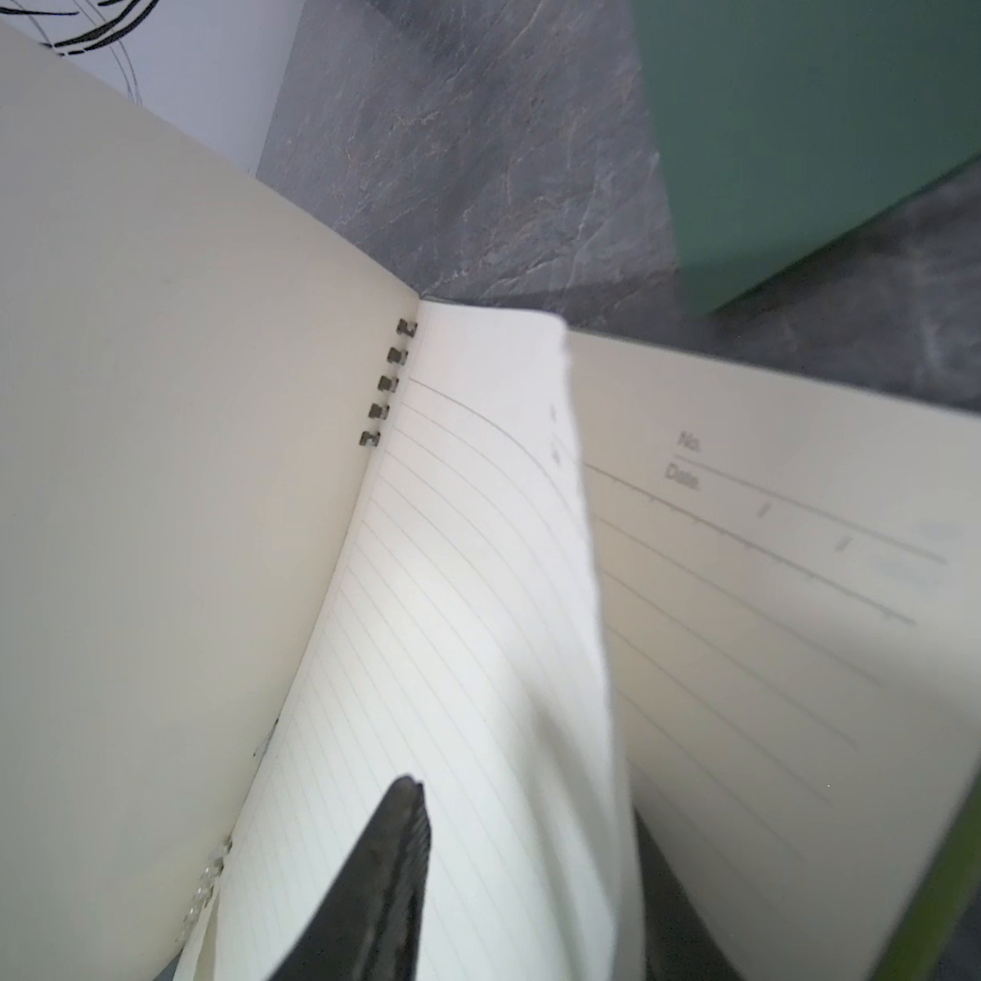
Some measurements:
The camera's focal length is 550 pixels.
Approaching the cream notebook at 201,533 to sweep it over to the top lined page at 451,686: come at it from the left or right, in camera terms?
left
Which half of the photo would a careless crop have to discard to lose the cream notebook at 201,533, right or left?
left
To bring the dark green notebook at 817,107 toward the top lined page at 451,686, should the gripper drag it rightward in the image?
no
Would `dist(the cream notebook at 201,533) > dist(the cream top page at 844,546)` evaluate to true, with dist measured from the camera?
yes
If you cropped rows off the bottom of the photo one at a time, which of the top lined page at 451,686 or the dark green notebook at 817,107 would disappear first?
the top lined page
